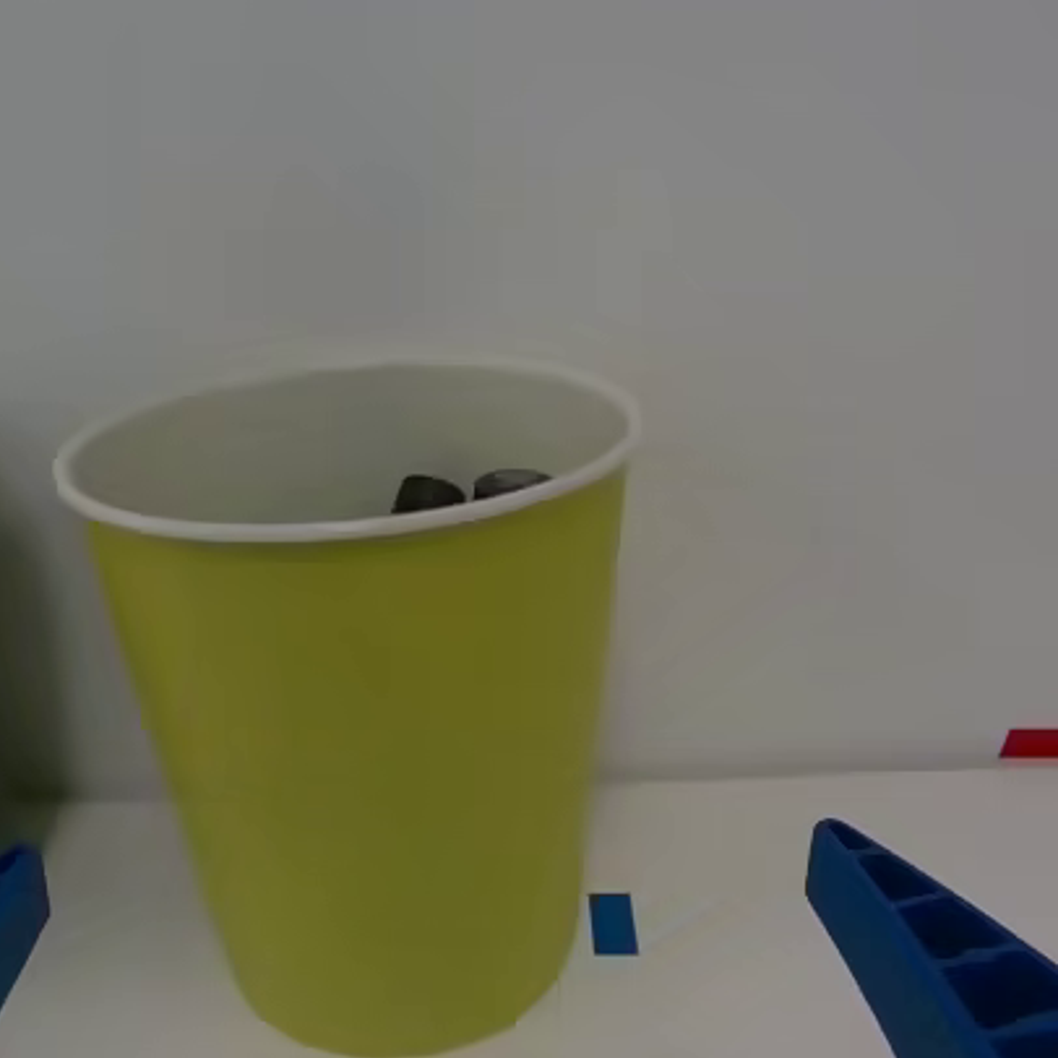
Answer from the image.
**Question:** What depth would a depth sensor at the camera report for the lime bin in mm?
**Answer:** 321 millimetres

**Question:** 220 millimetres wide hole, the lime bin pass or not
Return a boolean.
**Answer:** True

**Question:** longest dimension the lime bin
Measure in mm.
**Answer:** 282 millimetres

